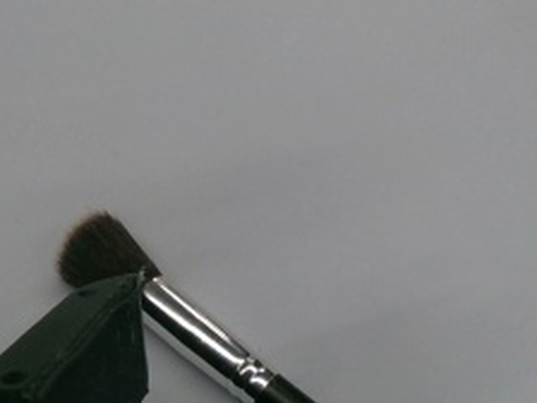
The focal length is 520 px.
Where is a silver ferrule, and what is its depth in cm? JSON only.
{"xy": [180, 325], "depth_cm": 15.2}
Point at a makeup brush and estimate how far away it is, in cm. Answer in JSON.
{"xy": [104, 255], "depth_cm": 15.7}
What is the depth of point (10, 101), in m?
0.206
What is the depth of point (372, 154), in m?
0.206
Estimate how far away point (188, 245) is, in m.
0.176
